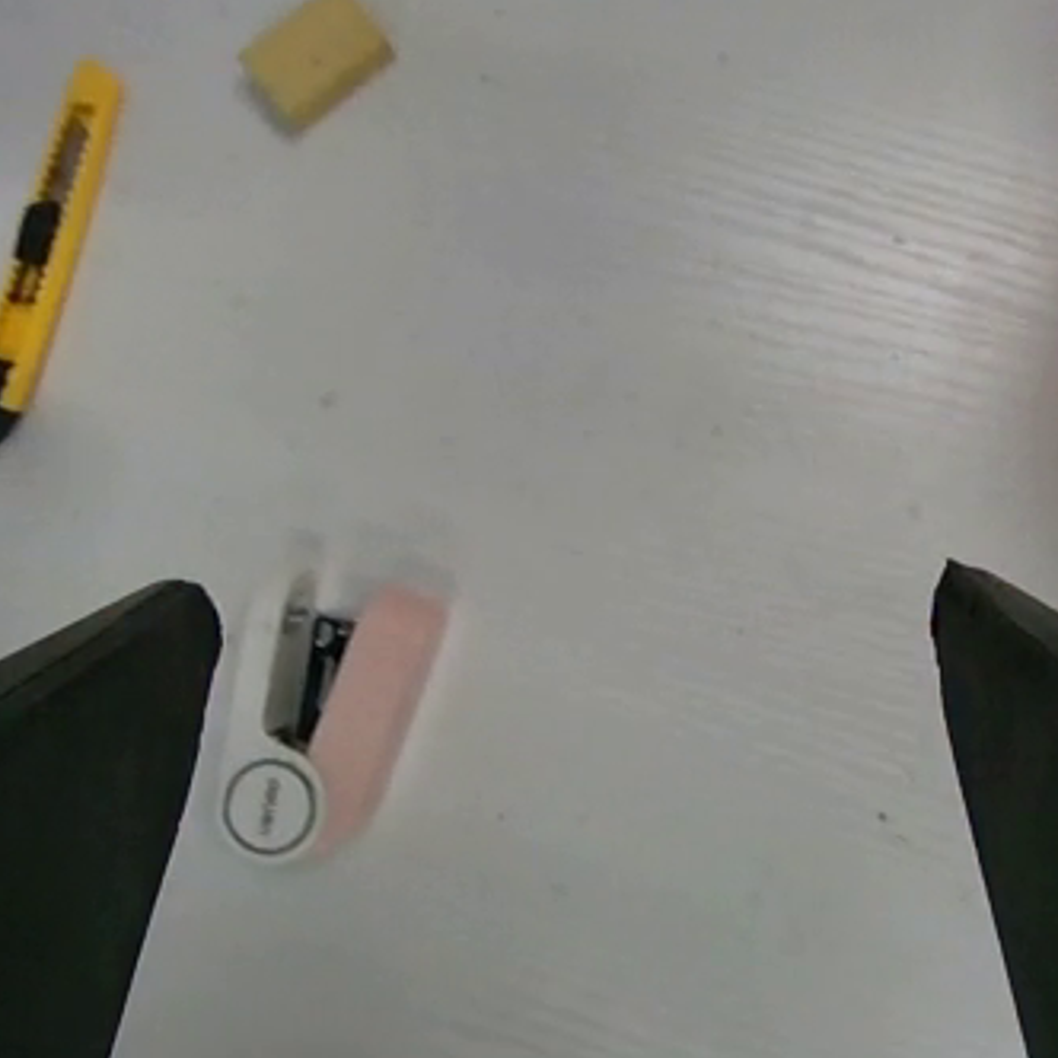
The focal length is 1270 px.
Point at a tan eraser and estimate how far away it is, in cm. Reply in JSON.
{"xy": [329, 46], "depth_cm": 31.2}
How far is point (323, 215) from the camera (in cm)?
32.0
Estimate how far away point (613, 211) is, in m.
0.313
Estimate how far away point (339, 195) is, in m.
0.320
